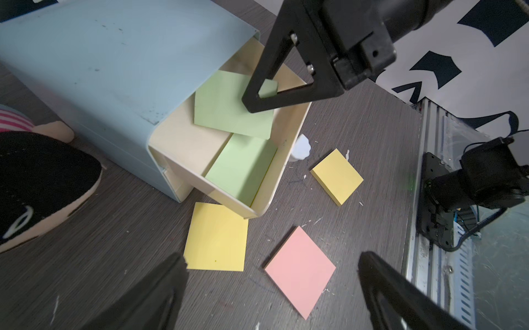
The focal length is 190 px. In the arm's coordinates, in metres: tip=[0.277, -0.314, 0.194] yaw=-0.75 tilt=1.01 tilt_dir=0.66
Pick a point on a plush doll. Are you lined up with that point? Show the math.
Plush doll: at (50, 175)
Spot straight below the gripper: (236, 269)
Offset right in the image ≈ -0.184 m
Offset up in the image ≈ 0.070 m
Image right, in the arm's axes = (cos(yaw), sin(yaw)) = (cos(-0.75), sin(-0.75)) = (0.732, -0.682)
Image up, in the arm's axes = (-sin(yaw), cos(yaw)) = (0.682, 0.732)
Move = offset right × image right + offset up × image up = -0.184 × (0.732, -0.682) + 0.070 × (0.682, 0.732) = (-0.087, 0.177) m
Goal = tip + move = (0.277, -0.314) + (-0.087, 0.177) = (0.190, -0.137) m
Distance to move = √((-0.087)² + 0.177²) = 0.197 m
Lined up (within 0.02 m)? 0.197 ≥ 0.02, so no
